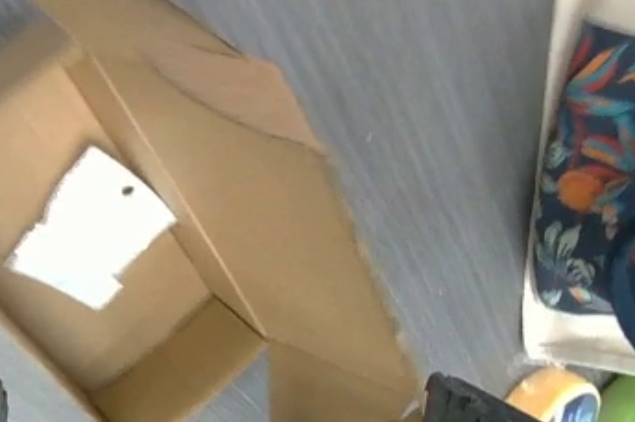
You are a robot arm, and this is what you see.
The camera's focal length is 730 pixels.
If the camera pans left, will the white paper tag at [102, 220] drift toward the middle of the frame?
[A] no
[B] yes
[B] yes

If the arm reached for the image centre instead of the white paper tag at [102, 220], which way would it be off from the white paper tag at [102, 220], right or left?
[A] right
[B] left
[A] right

